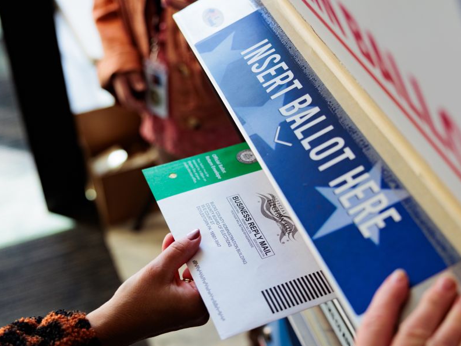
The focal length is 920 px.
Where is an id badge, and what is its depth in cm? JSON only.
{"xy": [156, 88], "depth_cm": 140.6}
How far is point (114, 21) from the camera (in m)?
1.411
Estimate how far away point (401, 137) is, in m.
0.841
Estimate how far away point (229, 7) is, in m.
0.985
